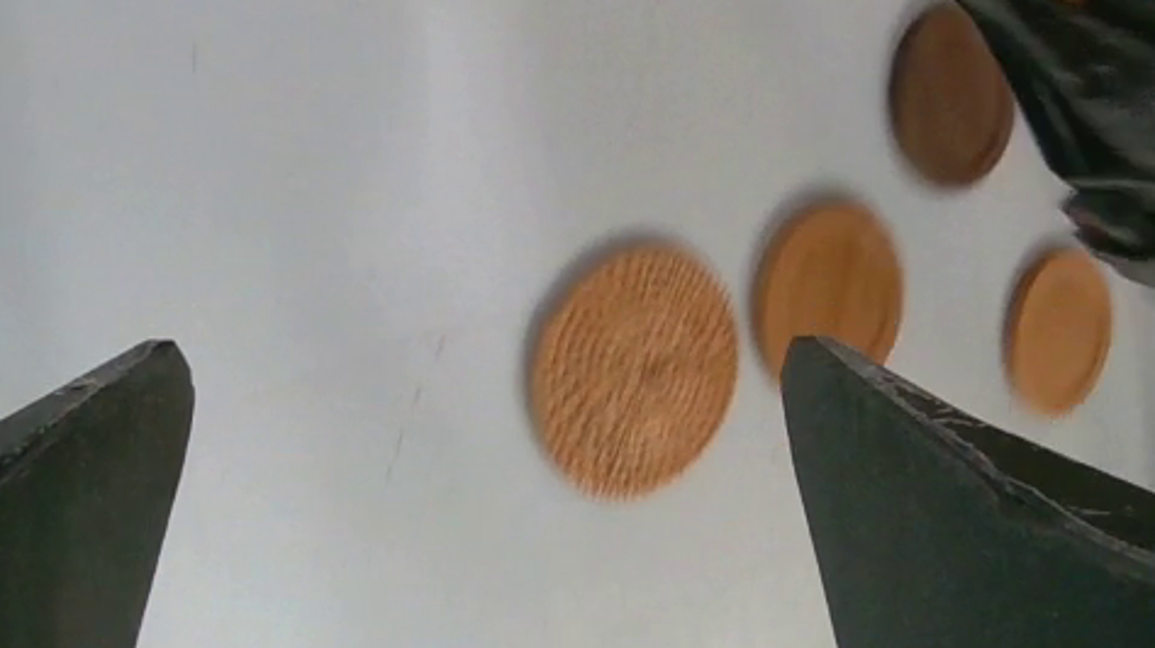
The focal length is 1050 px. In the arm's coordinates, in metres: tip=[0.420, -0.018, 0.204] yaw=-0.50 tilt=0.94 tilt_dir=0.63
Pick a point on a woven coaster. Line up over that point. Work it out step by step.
Woven coaster: pixel (632, 376)
Where the gripper would land: (171, 269)
Offset right in the picture ≈ 0.173 m
Offset up in the picture ≈ -0.050 m
Picture right, in the arm's axes = (cos(yaw), sin(yaw)) = (cos(-0.50), sin(-0.50)) = (0.878, -0.479)
Picture up, in the arm's axes = (-sin(yaw), cos(yaw)) = (0.479, 0.878)
Move = offset right * picture right + offset up * picture up = 0.173 * (0.878, -0.479) + (-0.050) * (0.479, 0.878) = (0.128, -0.127) m
Goal = tip + move = (0.420, -0.018) + (0.128, -0.127) = (0.548, -0.145) m
Distance to move = sqrt(0.128^2 + (-0.127)^2) = 0.180 m
Lined up to begin with (within 0.02 m)? 0.180 >= 0.02, so no
